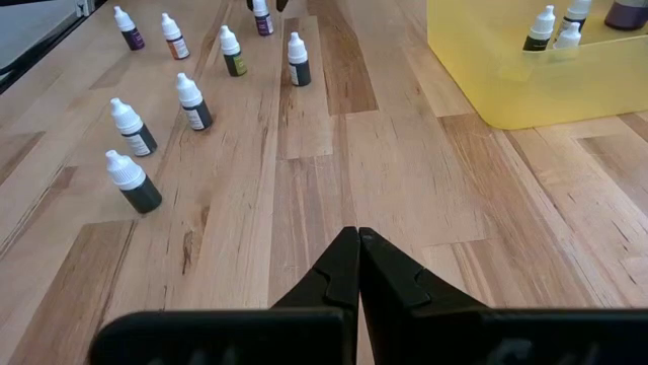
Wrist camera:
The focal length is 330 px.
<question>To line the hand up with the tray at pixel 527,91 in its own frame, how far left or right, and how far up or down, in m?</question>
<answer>Shift 0.127 m to the right and 0.036 m up.</answer>
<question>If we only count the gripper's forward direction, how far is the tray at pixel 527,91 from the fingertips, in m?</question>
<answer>0.135 m.</answer>
